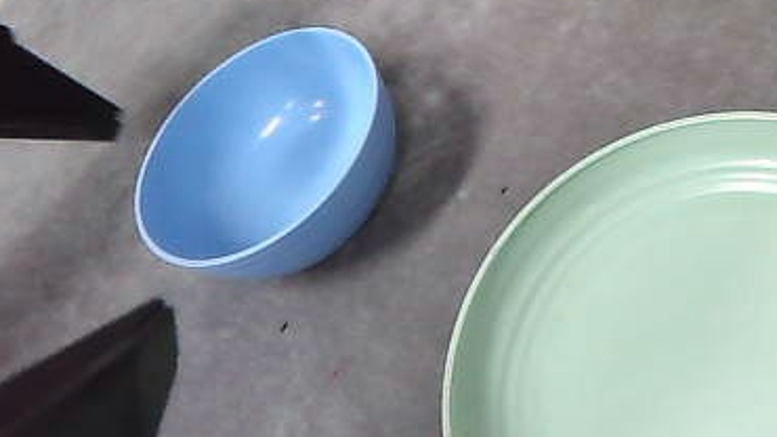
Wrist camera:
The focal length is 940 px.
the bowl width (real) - 0.129 metres.
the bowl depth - 0.505 metres.
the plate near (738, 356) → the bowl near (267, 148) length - 0.275 metres.
